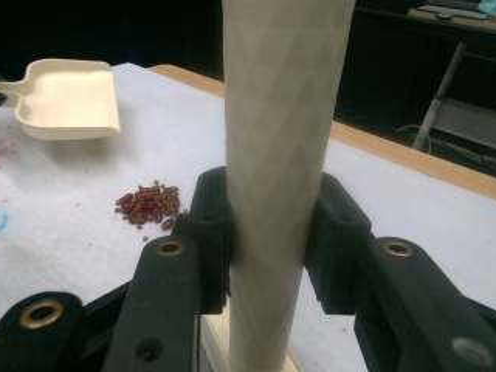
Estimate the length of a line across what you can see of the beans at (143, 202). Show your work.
Actual size ~ 6.3 cm
Edge pixels: (117, 201), (179, 205)
Size in the image = sqrt((179 - 117)**2 + (205 - 201)**2) = 62 px
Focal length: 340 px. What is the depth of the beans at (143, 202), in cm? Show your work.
Distance from the camera = focal length * actual size / size in the image = 340 * 6.3 / 62 = 34.5 cm
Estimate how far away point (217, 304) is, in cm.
8.2
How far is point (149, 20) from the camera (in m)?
1.435
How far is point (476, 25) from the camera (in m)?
0.930
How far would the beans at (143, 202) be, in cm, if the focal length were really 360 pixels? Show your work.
Distance from the camera = focal length * actual size / size in the image = 360 * 6.3 / 62 = 36.6 cm
